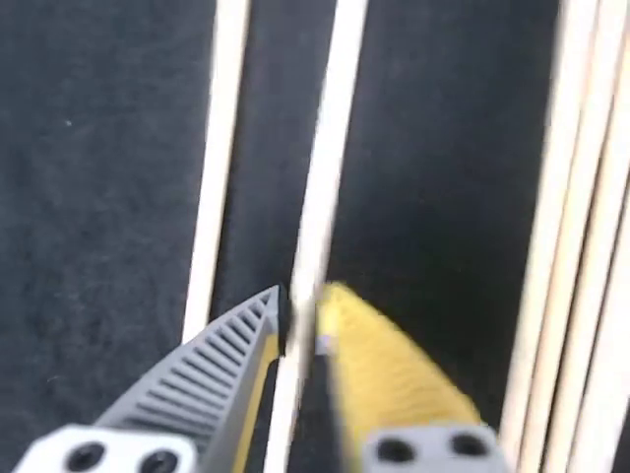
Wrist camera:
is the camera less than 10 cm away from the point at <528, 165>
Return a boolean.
false
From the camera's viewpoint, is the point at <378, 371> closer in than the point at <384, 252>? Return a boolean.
true
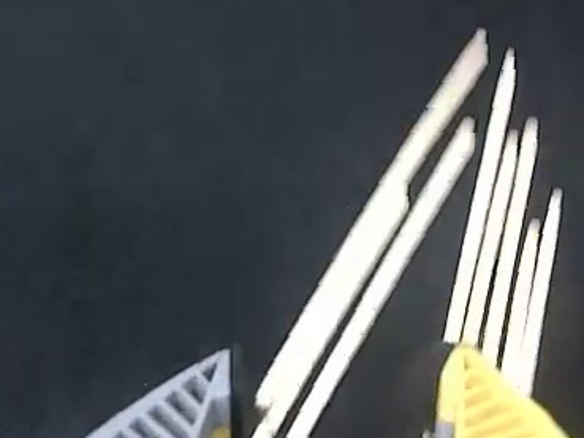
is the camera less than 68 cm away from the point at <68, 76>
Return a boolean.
true
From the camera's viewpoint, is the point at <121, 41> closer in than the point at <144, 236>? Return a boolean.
false
